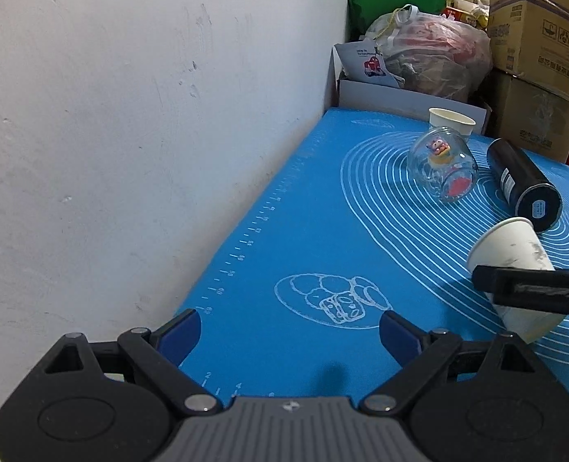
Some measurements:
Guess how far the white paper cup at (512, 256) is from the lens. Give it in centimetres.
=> 16.6 cm
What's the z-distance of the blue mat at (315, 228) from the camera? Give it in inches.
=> 11.1 in
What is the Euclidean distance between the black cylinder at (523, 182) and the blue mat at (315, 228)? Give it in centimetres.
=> 25.5 cm
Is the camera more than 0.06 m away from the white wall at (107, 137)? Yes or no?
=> yes
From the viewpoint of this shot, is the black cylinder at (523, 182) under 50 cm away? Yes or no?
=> yes
